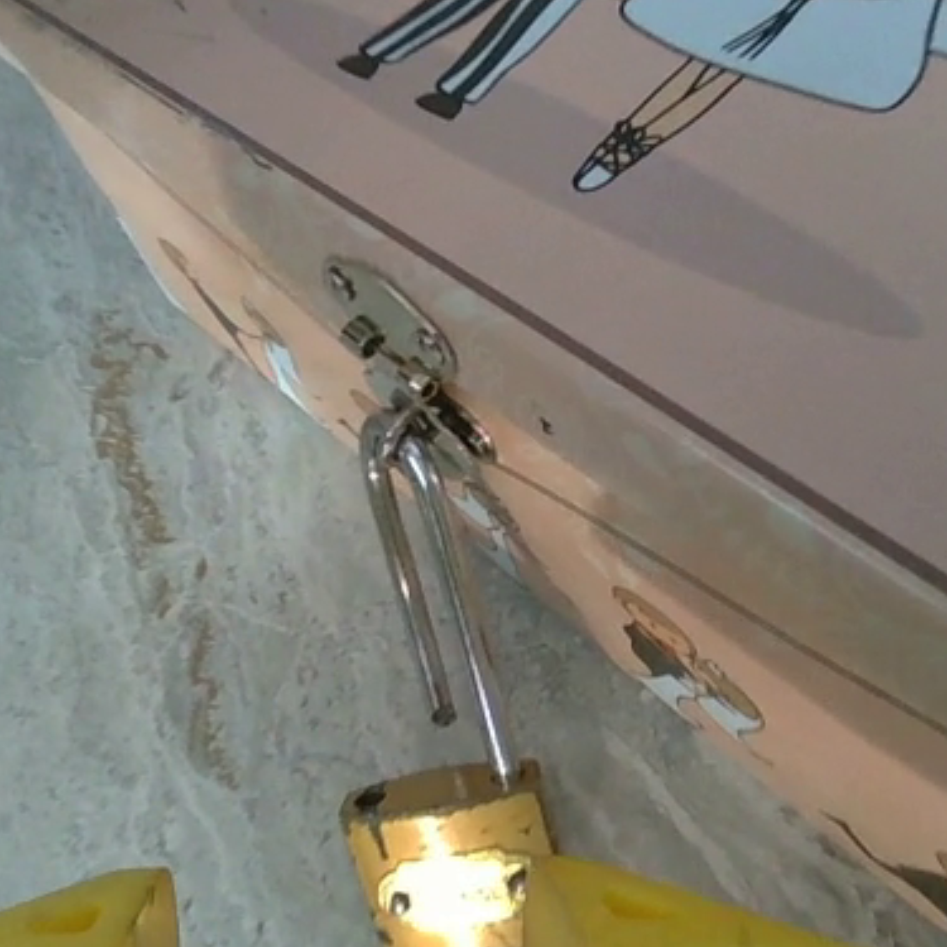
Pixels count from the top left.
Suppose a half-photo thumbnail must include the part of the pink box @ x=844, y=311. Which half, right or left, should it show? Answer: right
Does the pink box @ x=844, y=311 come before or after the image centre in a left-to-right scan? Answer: after
